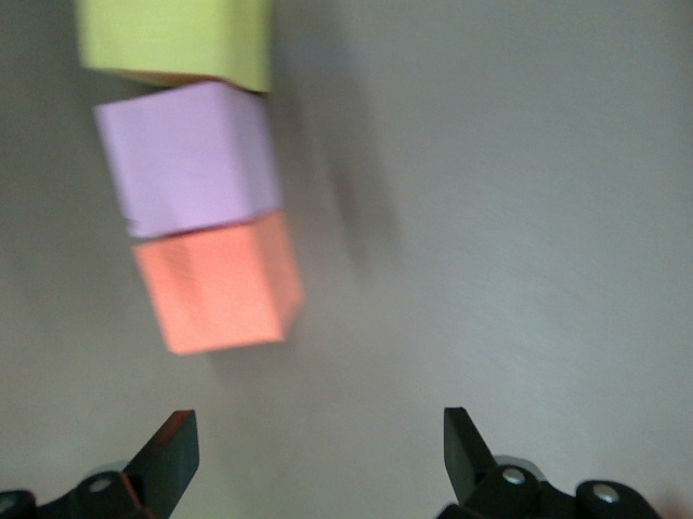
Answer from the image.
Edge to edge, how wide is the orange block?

Looks like 85 millimeters.

